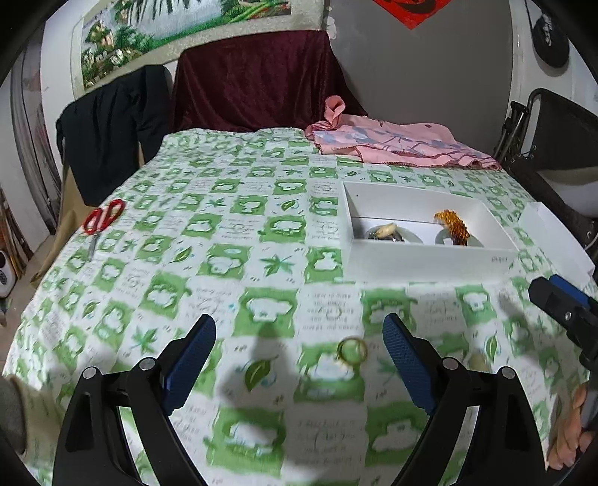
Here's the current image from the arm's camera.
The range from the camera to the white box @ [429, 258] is 165 mm.
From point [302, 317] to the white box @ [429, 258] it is 111 mm.
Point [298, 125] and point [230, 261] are 461 mm apart.
